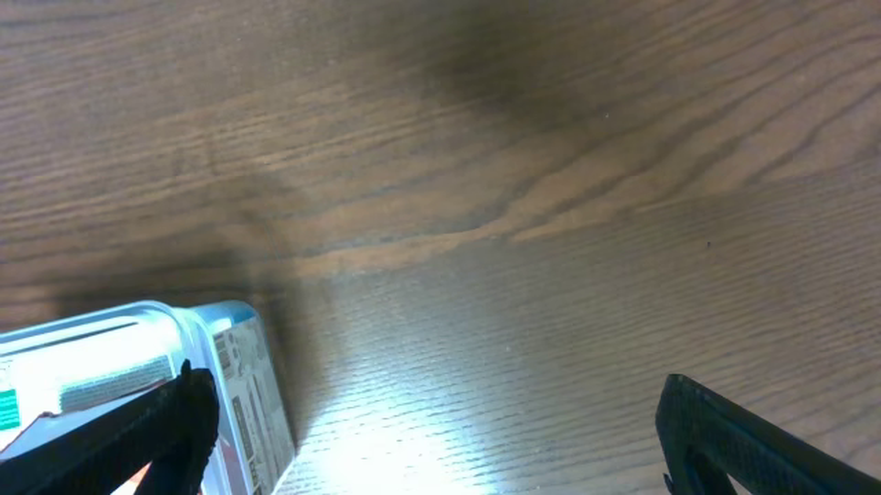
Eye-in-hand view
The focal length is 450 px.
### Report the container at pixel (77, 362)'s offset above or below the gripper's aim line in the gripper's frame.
Down: 72 mm.

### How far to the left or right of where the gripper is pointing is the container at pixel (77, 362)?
Left: 177 mm.

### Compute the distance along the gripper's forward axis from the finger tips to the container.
101 mm.

